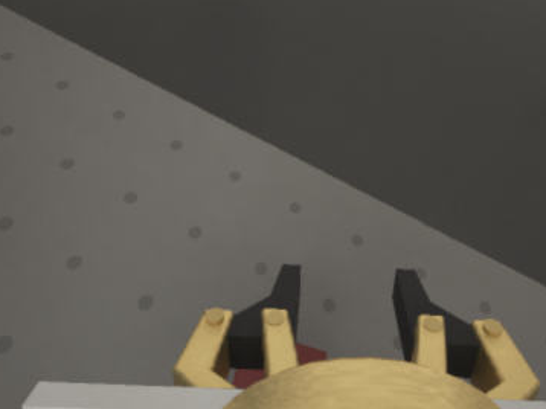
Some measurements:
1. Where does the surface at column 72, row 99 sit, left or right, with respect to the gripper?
left
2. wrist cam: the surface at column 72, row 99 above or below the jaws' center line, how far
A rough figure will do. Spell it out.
up two centimetres
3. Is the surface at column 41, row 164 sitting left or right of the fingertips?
left
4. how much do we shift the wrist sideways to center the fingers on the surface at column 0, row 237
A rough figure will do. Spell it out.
left fifteen centimetres
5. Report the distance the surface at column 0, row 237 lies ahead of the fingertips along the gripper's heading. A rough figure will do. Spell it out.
four centimetres
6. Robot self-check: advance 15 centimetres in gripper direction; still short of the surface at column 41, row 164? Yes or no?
no
